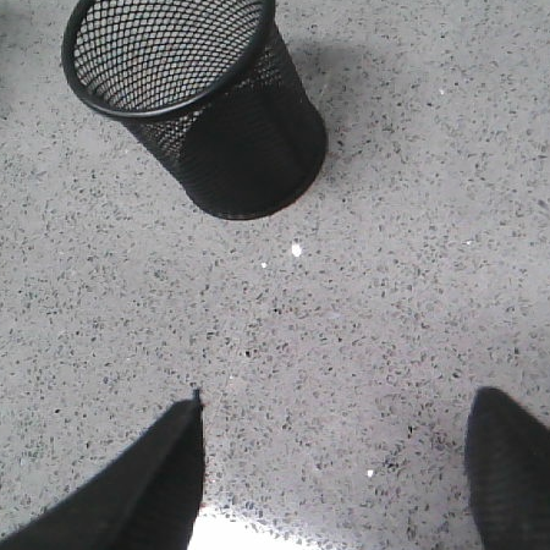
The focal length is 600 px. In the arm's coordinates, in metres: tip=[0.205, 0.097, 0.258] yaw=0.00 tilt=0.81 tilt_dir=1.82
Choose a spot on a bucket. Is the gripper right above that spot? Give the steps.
Bucket: at (192, 99)
Going straight down, the gripper lands at: (432, 489)
Offset right in the image ≈ -0.061 m
Offset up in the image ≈ 0.130 m
Image right, in the arm's axes = (cos(yaw), sin(yaw)) = (cos(0.00), sin(0.00)) = (1.000, 0.000)
Image up, in the arm's axes = (-sin(yaw), cos(yaw)) = (0.000, 1.000)
Move = offset right × image right + offset up × image up = -0.061 × (1.000, 0.000) + 0.130 × (0.000, 1.000) = (-0.061, 0.130) m
New position = tip + move = (0.205, 0.097) + (-0.061, 0.130) = (0.144, 0.227) m
Distance to move = √((-0.061)² + 0.130²) = 0.144 m
Lined up (within 0.02 m)? 0.144 ≥ 0.02, so no
